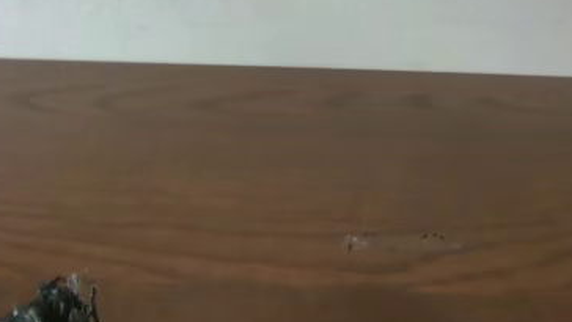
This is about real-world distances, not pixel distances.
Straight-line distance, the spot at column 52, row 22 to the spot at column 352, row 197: 43.2 cm.
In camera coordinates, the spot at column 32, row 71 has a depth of 60.7 cm.
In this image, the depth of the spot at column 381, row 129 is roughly 48.6 cm.
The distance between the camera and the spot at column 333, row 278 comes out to 32.8 cm.
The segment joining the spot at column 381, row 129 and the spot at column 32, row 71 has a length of 40.8 cm.
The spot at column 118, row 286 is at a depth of 33.0 cm.
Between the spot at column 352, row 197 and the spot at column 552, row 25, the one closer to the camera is the spot at column 352, row 197.
